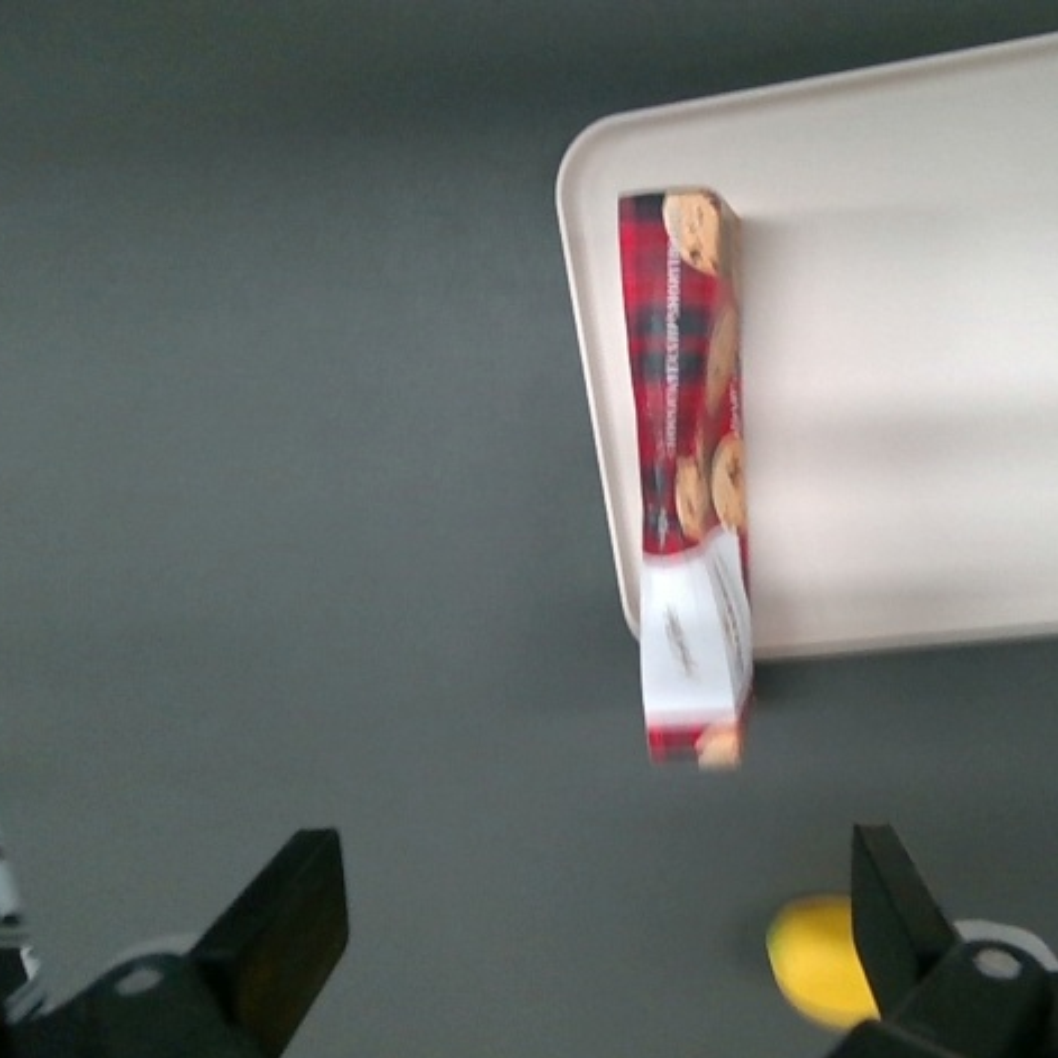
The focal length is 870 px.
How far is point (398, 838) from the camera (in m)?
0.48
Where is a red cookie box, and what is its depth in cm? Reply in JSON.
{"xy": [686, 461], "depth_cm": 32.3}
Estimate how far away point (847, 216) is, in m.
0.36
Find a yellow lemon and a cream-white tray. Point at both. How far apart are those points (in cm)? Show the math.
Yellow lemon: pixel (816, 955), depth ≈ 43.9 cm
Cream-white tray: pixel (1054, 338), depth ≈ 36.6 cm
Difference across the image ≈ 30.7 cm
Depth difference = 43.9 - 36.6 = 7.3 cm
Total distance = sqrt(difference across the image^2 + depth difference^2) = sqrt(30.7^2 + 7.3^2) = 31.6 cm
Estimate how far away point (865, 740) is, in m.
0.43
